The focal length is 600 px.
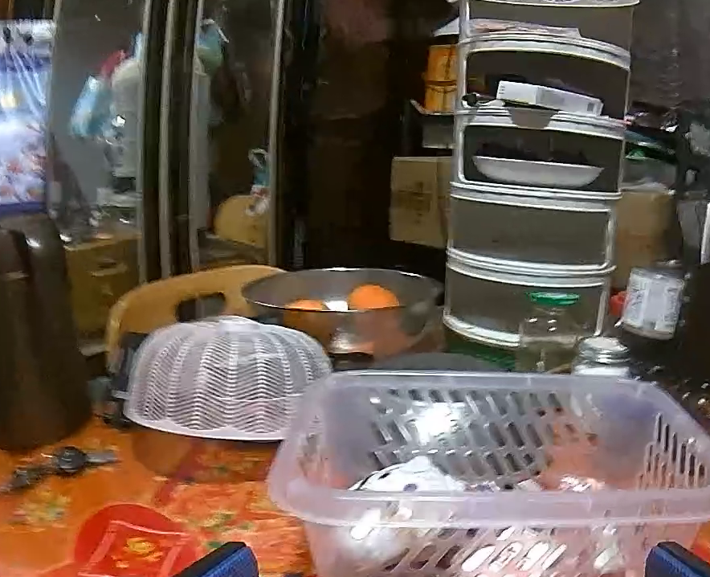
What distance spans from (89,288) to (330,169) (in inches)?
26.11

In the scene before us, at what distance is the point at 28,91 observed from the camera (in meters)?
0.934

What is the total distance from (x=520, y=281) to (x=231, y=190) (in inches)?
78.19

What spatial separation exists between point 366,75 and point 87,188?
1261 mm

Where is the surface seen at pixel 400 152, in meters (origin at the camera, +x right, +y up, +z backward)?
(0.113, 0.371, -1.592)

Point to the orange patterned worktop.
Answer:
(130,525)

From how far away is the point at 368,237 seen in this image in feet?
5.176

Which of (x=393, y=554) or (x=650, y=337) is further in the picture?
(x=650, y=337)

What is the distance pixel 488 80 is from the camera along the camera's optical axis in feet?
2.345

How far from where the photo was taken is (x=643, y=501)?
27.9 centimetres

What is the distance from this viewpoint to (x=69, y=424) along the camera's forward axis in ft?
2.111

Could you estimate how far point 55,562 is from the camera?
0.419 meters

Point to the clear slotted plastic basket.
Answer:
(503, 509)

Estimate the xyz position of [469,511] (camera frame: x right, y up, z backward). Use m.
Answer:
(0.058, -0.114, -0.288)

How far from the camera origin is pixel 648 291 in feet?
1.925

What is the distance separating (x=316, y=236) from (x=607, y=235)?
84.2 cm

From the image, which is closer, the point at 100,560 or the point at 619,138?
the point at 100,560

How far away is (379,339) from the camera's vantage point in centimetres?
81.5

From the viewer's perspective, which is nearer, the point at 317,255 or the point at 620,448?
the point at 620,448
